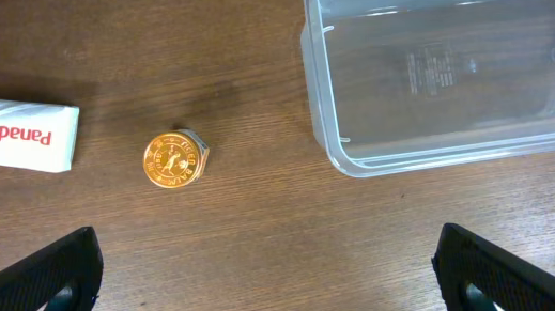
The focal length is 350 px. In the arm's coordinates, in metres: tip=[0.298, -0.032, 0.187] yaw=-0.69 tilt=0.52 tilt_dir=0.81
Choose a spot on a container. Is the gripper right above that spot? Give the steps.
Container: at (457, 35)
Spot straight below the gripper: (260, 177)
Error right in the picture ≈ 0.173 m
Error up in the picture ≈ 0.128 m
Picture right, in the arm's axes = (cos(yaw), sin(yaw)) = (cos(-0.69), sin(-0.69)) = (0.771, -0.637)
Picture up, in the arm's axes = (-sin(yaw), cos(yaw)) = (0.637, 0.771)
Move = error right × picture right + error up × picture up = 0.173 × (0.771, -0.637) + 0.128 × (0.637, 0.771) = (0.215, -0.012) m
New position = tip + move = (0.298, -0.032) + (0.215, -0.012) = (0.513, -0.044) m
Length of the move = √(0.215² + (-0.012)²) = 0.215 m
Lined up (within 0.02 m)? 0.215 ≥ 0.02, so no
